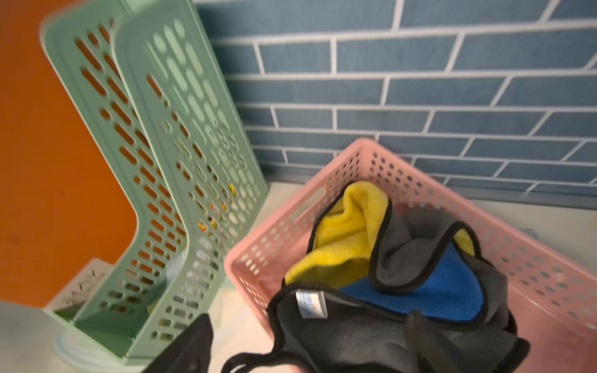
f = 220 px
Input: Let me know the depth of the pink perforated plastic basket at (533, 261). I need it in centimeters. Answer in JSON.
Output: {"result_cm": 23.4}
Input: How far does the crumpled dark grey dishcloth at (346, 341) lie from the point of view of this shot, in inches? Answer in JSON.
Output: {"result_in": 8.9}
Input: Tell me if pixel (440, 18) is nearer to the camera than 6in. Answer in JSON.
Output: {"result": false}
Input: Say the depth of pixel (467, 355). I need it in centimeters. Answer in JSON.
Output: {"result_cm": 20.4}
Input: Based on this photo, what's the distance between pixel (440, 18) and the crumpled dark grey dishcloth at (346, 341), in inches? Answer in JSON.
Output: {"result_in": 12.3}
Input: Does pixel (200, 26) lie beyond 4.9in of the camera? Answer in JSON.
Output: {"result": true}
